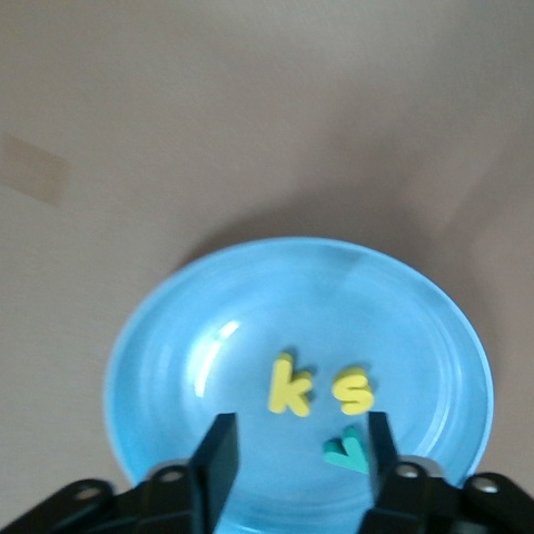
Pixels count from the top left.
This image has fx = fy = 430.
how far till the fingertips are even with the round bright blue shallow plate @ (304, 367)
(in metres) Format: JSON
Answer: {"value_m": 0.070}
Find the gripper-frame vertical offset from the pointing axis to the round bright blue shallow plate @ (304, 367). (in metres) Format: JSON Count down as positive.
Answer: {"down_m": -0.004}
